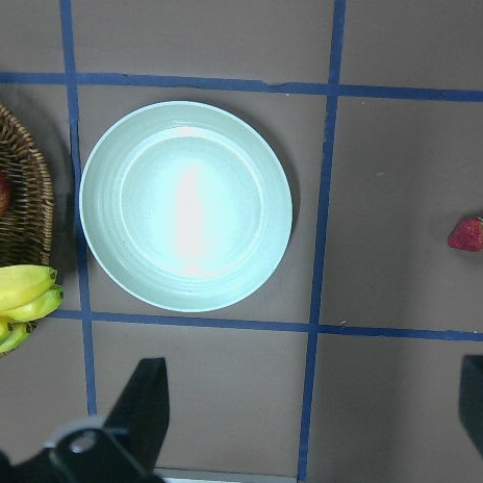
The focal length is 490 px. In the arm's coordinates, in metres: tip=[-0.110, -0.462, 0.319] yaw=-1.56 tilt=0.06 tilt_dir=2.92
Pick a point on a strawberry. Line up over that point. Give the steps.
Strawberry: at (469, 236)
Going straight down, the gripper lands at: (302, 199)
Offset right in the picture ≈ 0.154 m
Offset up in the picture ≈ -0.033 m
Picture right, in the arm's axes = (cos(yaw), sin(yaw)) = (cos(-1.56), sin(-1.56)) = (0.011, -1.000)
Picture up, in the arm's axes = (-sin(yaw), cos(yaw)) = (1.000, 0.011)
Move = offset right * picture right + offset up * picture up = 0.154 * (0.011, -1.000) + (-0.033) * (1.000, 0.011) = (-0.031, -0.154) m
Goal = tip + move = (-0.110, -0.462) + (-0.031, -0.154) = (-0.141, -0.616) m
Distance to move = sqrt((-0.031)^2 + (-0.154)^2) = 0.157 m
Lined up to begin with (within 0.02 m)? 0.157 >= 0.02, so no
